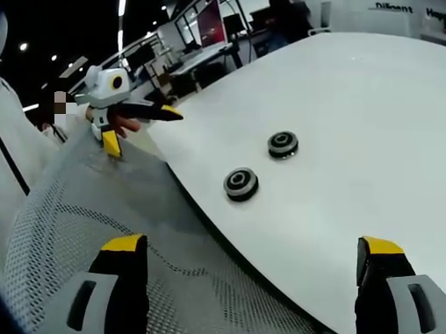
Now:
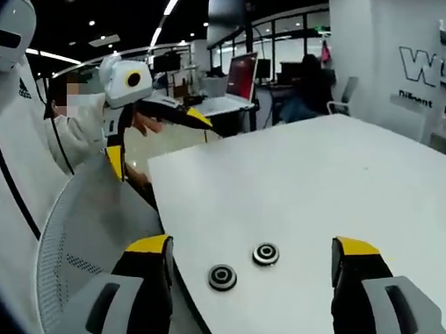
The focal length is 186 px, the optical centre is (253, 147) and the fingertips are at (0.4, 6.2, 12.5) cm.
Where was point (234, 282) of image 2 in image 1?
[254, 185]
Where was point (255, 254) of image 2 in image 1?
[271, 147]
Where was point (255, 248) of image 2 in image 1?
[269, 140]
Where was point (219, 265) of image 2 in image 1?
[234, 170]
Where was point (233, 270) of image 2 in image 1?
[250, 170]
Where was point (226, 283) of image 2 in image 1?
[244, 186]
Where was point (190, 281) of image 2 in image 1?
[205, 203]
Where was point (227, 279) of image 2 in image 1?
[245, 181]
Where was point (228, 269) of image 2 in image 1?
[245, 171]
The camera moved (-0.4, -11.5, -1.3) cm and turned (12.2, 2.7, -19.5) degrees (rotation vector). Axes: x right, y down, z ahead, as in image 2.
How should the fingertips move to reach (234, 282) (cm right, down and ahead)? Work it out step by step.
Same point in image 1: (254, 185)
Lens distortion: too large to triangulate
Depth by eye ≈ 22.2 cm
Right of the camera ≈ -2.8 cm
Down from the camera ≈ 20.1 cm
From the fingertips = (right, down, depth) − fingertips = (-2.8, 20.1, 22.2) − (0.4, 6.2, 12.5) = (-3.2, 13.9, 9.7) cm
Between the fingers? no
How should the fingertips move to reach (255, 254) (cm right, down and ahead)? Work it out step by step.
Same point in image 1: (271, 147)
Lens distortion: too large to triangulate
Depth by eye ≈ 26.5 cm
Right of the camera ≈ 0.4 cm
Down from the camera ≈ 17.4 cm
From the fingertips = (right, down, depth) − fingertips = (0.4, 17.4, 26.5) − (0.4, 6.2, 12.5) = (0.0, 11.2, 14.0) cm
Between the fingers? no
